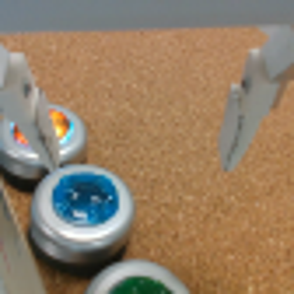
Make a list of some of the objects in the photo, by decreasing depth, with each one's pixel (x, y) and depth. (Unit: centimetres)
silver green round tin: [82, 215]; 22.4 cm
silver green round tin: [138, 274]; 20.8 cm

